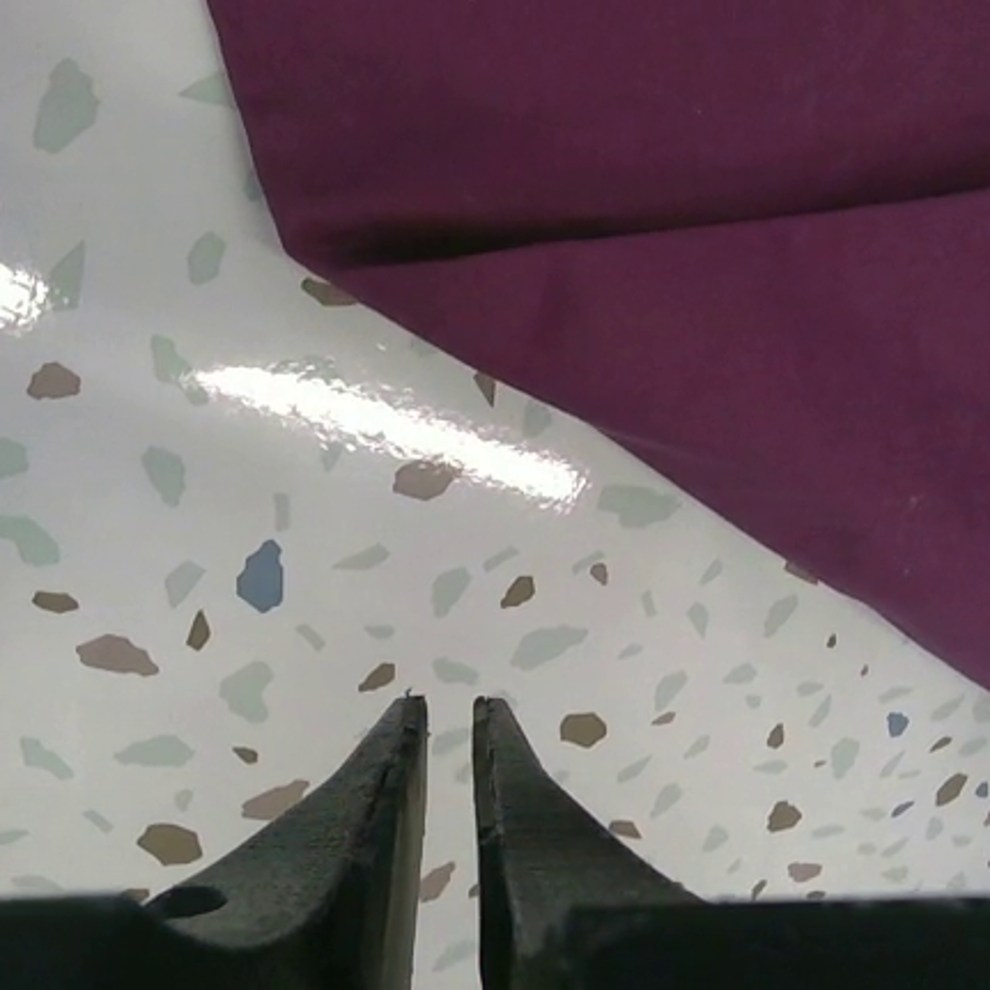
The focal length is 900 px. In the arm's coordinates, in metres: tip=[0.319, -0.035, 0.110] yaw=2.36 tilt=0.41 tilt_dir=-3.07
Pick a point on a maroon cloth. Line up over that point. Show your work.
Maroon cloth: pixel (871, 265)
Going straight down, the gripper lands at: (359, 464)
Gap right in the image ≈ 0.141 m
Gap up in the image ≈ 0.044 m
Image right, in the arm's axes = (cos(yaw), sin(yaw)) = (cos(2.36), sin(2.36)) = (-0.710, 0.704)
Image up, in the arm's axes = (-sin(yaw), cos(yaw)) = (-0.704, -0.710)
Move = gap right × image right + gap up × image up = 0.141 × (-0.710, 0.704) + 0.044 × (-0.704, -0.710) = (-0.131, 0.068) m
New position = tip + move = (0.319, -0.035) + (-0.131, 0.068) = (0.188, 0.033) m
Length of the move = √((-0.131)² + 0.068²) = 0.148 m
Already lined up (within 0.02 m)? 0.148 ≥ 0.02, so no
